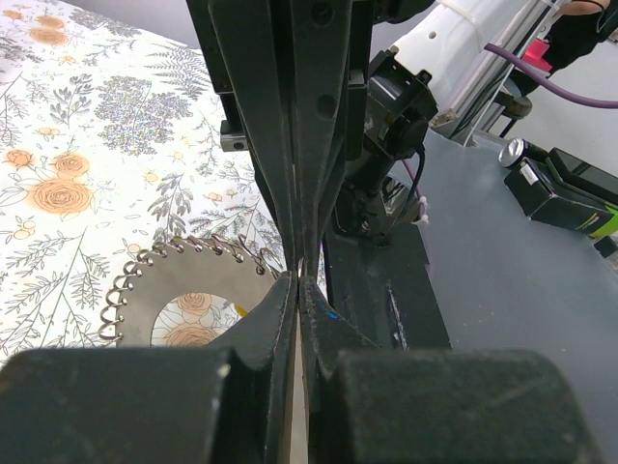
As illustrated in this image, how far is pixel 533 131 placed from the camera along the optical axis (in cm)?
231.6

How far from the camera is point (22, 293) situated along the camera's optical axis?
0.247m

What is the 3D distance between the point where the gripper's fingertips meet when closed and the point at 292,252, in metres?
0.018

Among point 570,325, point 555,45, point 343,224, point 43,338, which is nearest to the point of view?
point 43,338

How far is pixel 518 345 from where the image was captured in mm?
390

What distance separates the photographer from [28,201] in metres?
0.295

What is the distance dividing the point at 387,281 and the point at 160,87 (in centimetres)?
36.2

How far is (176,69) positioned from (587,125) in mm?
2420

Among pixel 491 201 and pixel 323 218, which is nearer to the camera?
pixel 323 218

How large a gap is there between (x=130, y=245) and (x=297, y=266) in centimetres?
19.3

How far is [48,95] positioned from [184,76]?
0.574ft

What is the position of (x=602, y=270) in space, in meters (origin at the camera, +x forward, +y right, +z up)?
(0.578, 0.464, -0.053)

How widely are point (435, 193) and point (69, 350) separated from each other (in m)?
0.558

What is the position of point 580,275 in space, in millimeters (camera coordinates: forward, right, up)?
(543, 405, -57)

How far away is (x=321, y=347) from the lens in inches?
3.00

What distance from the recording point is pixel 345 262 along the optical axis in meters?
0.380

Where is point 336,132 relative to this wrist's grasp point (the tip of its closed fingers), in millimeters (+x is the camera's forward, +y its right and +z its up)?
(25, 17, 65)

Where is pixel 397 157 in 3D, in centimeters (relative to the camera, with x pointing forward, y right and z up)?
(40.5, 10.3, 8.4)

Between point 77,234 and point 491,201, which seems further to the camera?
point 491,201

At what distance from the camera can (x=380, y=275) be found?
385 mm

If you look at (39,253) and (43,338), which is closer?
(43,338)

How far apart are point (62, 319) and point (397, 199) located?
0.381 m

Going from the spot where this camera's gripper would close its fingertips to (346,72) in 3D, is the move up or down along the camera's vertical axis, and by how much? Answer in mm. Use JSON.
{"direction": "up", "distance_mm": 83}

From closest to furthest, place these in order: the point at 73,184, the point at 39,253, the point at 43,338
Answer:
1. the point at 43,338
2. the point at 39,253
3. the point at 73,184

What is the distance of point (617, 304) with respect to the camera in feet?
1.721

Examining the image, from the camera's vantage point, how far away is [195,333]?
272 mm

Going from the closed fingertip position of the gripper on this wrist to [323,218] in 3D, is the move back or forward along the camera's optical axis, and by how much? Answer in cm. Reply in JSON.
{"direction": "forward", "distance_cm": 2.9}
